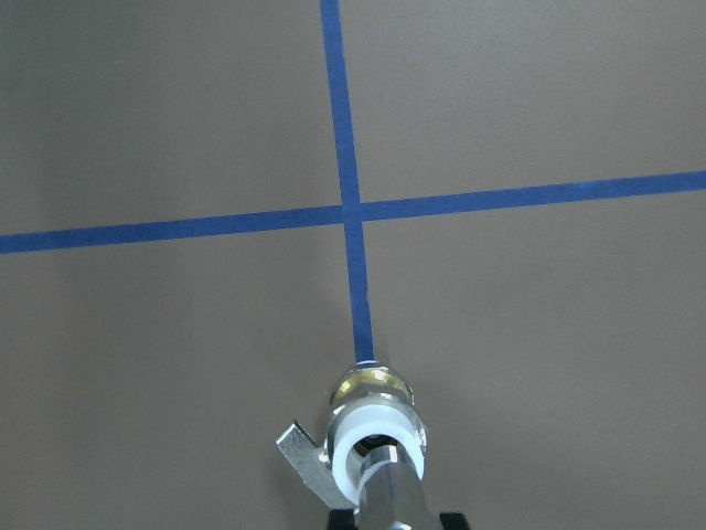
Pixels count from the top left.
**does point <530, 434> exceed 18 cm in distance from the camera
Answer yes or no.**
yes

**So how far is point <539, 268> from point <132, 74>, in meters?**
roughly 0.242 m

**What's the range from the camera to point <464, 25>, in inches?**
roughly 10.6 in

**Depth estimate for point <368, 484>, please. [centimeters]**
roughly 16.9 cm

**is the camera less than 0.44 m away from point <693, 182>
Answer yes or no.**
yes

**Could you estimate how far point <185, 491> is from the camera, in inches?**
roughly 11.0 in

